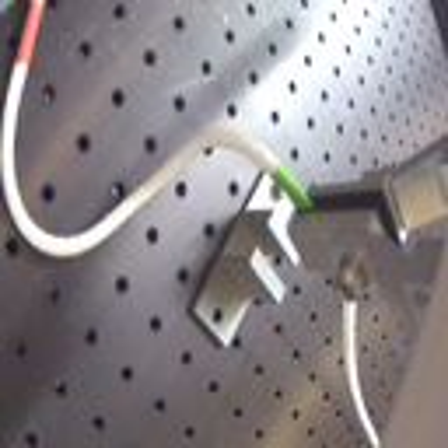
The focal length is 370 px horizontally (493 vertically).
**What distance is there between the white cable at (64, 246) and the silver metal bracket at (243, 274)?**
I get 9.4 centimetres.

